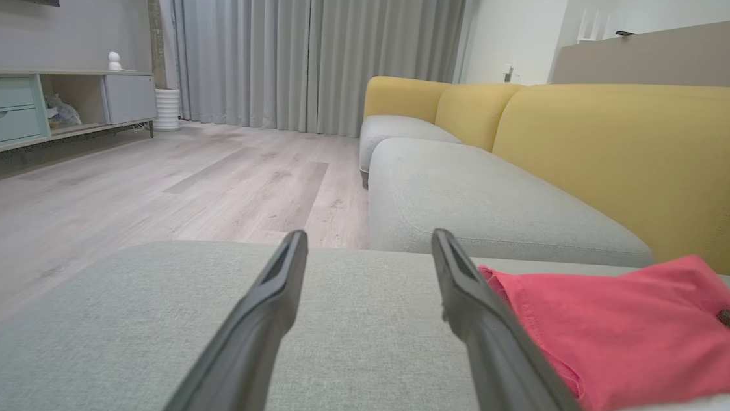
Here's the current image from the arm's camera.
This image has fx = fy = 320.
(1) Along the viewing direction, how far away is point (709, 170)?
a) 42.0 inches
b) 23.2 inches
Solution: b
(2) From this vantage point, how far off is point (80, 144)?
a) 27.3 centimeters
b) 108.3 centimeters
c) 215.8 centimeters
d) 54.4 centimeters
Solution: c
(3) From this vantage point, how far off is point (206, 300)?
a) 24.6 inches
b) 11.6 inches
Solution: b
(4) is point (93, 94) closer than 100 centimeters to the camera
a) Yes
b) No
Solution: b
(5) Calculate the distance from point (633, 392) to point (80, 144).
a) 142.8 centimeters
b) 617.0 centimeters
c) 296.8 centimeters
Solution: c
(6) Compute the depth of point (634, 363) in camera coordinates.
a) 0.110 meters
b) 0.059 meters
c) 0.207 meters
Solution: c
